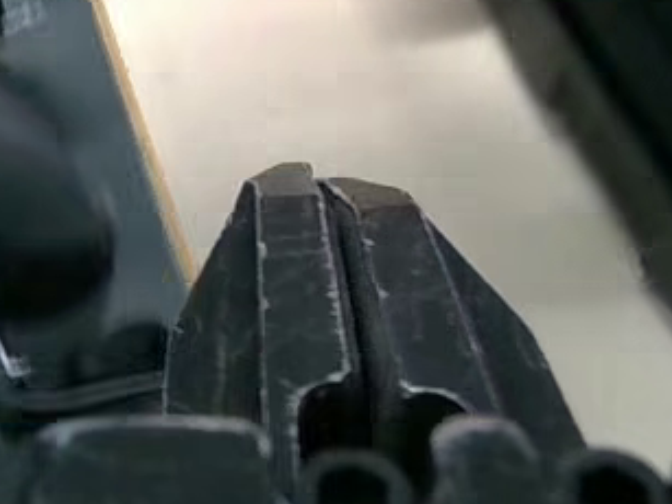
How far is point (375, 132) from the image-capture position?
17.5cm

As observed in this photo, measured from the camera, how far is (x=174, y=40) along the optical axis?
180 mm

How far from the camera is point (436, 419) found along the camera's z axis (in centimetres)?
6.7

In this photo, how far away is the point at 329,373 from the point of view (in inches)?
2.60

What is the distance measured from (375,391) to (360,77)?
4.72 inches

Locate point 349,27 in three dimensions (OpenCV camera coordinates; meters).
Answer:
(0.003, -0.048, 0.183)

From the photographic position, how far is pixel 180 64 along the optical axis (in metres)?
0.178

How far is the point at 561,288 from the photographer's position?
0.168m

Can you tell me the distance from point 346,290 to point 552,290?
100 millimetres

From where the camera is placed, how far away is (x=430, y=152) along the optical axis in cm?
17.5

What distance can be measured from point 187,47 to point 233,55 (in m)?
0.010

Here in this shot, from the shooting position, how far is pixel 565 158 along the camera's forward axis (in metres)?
0.177

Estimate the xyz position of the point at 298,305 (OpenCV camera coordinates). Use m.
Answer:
(-0.003, 0.004, 0.071)

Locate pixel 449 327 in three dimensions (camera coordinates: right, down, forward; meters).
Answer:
(0.009, 0.006, 0.071)

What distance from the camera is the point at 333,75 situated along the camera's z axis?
179mm
